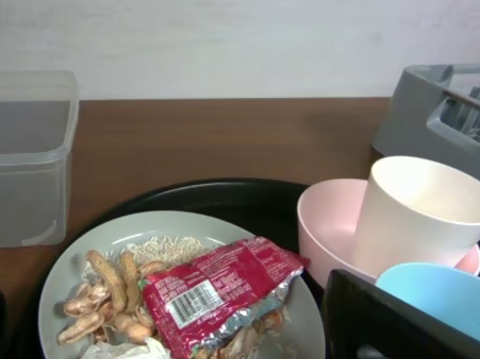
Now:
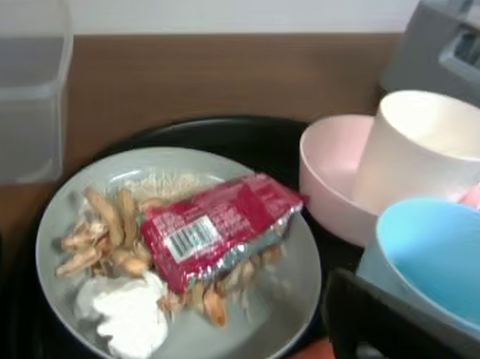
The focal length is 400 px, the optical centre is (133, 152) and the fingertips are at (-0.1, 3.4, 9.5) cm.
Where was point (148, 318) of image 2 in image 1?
out of view
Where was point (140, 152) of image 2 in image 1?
[142, 215]
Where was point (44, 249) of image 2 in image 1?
[47, 314]
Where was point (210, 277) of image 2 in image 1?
[213, 344]
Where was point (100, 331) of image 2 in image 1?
out of view
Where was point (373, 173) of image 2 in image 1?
[370, 237]
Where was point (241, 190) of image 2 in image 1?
[241, 254]
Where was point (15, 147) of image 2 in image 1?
[20, 211]
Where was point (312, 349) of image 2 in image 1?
out of view
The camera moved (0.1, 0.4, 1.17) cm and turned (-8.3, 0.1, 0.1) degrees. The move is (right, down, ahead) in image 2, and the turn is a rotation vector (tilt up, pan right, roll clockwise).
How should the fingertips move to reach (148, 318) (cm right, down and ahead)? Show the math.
Same point in image 1: out of view, so can't triangulate
Depth by eye ~ 21.9 cm
Right of the camera = (x - centre x) * depth / focal length = (148 - 133) * 21.9 / 400 = 0.8 cm
Down from the camera = (y - centre y) * depth / focal length = (318 - 152) * 21.9 / 400 = 9.1 cm
Offset = (right, down, depth) - fingertips = (0.8, 9.1, 21.9) - (-0.1, 3.4, 9.5) = (0.9, 5.7, 12.4) cm
Between the fingers? no
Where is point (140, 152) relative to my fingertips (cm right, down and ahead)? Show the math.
Same point in image 1: (142, 215)
Lens distortion: small
Corrected for the turn = (142, 215) rotated by (8.3, -0.1, -0.1) degrees = (141, 157)
Disparity in y = 157 - 152 = 5 px, too small to triangulate
Depth by eye ~ 33.4 cm
Right of the camera = (x - centre x) * depth / focal length = (140 - 133) * 33.4 / 400 = 0.6 cm
Down from the camera = (y - centre y) * depth / focal length = (152 - 152) * 33.4 / 400 = 0.0 cm
Offset = (right, down, depth) - fingertips = (0.6, 0.0, 33.4) - (-0.1, 3.4, 9.5) = (0.7, -3.4, 23.9) cm
Between the fingers? no
